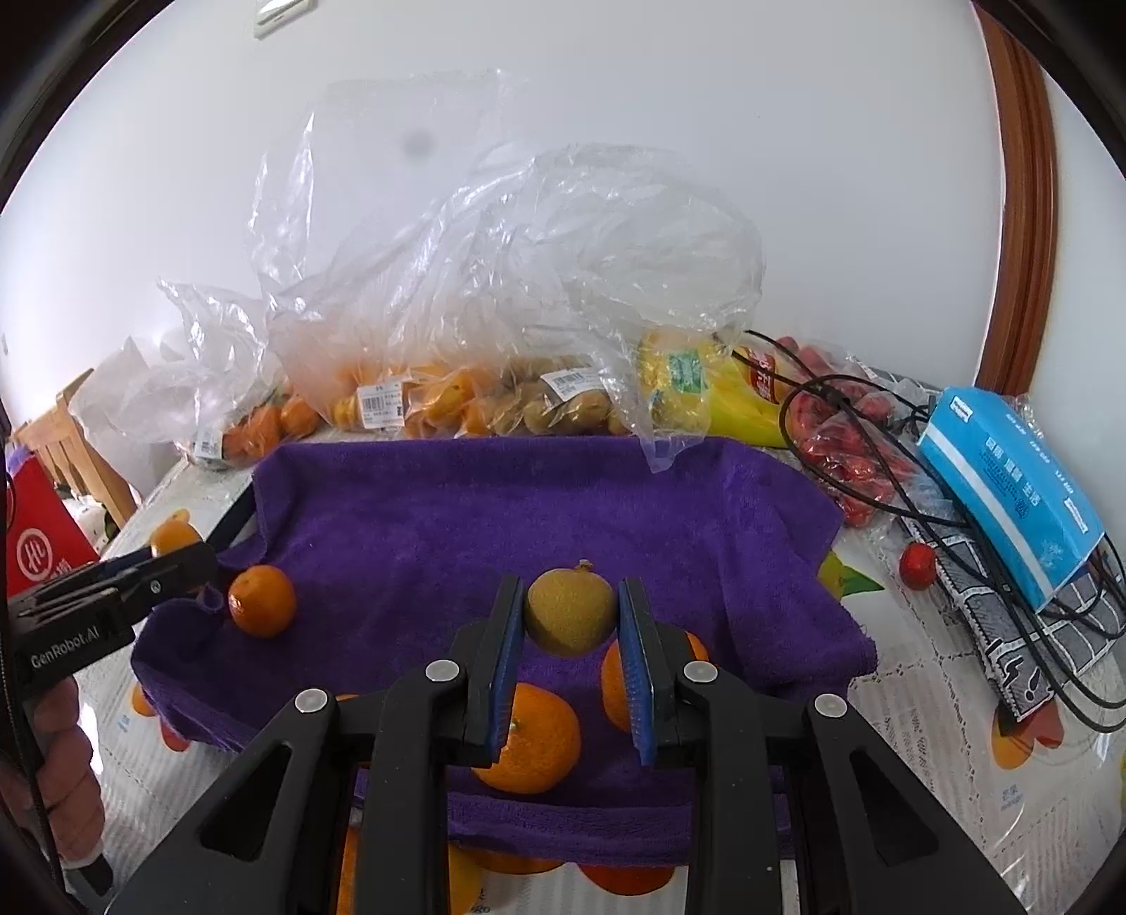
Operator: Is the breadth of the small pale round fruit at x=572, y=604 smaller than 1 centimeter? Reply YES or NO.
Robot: NO
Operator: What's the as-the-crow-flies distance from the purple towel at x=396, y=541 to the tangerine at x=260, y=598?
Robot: 9.0 centimeters
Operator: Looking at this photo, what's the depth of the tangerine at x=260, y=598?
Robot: 17.2 centimeters
